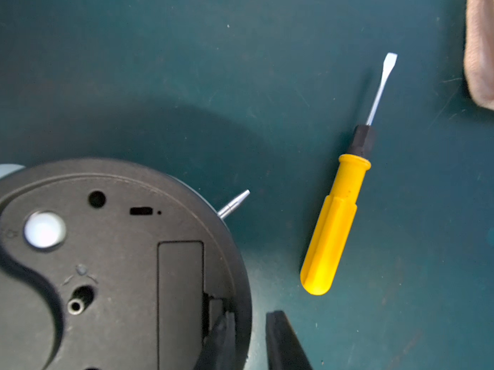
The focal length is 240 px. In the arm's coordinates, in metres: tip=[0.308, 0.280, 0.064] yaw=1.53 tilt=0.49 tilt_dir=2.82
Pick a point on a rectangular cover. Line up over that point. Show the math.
Rectangular cover: pixel (180, 317)
Going straight down, the gripper lands at: (246, 327)
Error right in the image ≈ -0.026 m
Error up in the image ≈ 0.006 m
Image right, in the arm's axes = (cos(yaw), sin(yaw)) = (cos(1.53), sin(1.53)) = (0.041, 0.999)
Image up, in the arm's axes = (-sin(yaw), cos(yaw)) = (-0.999, 0.041)
Move = error right · image right + error up · image up = -0.026 · (0.041, 0.999) + 0.006 · (-0.999, 0.041) = (-0.007, -0.026) m
Target = tip + move = (0.308, 0.280) + (-0.007, -0.026) = (0.301, 0.254) m
Length of the move = √((-0.007)² + (-0.026)²) = 0.027 m
Already lined up (within 0.02 m)? 0.027 ≥ 0.02, so no
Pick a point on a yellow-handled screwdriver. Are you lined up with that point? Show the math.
Yellow-handled screwdriver: pixel (334, 232)
Going straight down, the gripper lands at: (246, 327)
Error right in the image ≈ 0.059 m
Error up in the image ≈ 0.030 m
Image right, in the arm's axes = (cos(yaw), sin(yaw)) = (cos(1.53), sin(1.53)) = (0.041, 0.999)
Image up, in the arm's axes = (-sin(yaw), cos(yaw)) = (-0.999, 0.041)
Move = error right · image right + error up · image up = 0.059 · (0.041, 0.999) + 0.030 · (-0.999, 0.041) = (-0.028, 0.060) m
Target = tip + move = (0.308, 0.280) + (-0.028, 0.060) = (0.280, 0.340) m
Length of the move = √((-0.028)² + 0.060²) = 0.066 m
Lined up (within 0.02 m)? 0.066 ≥ 0.02, so no
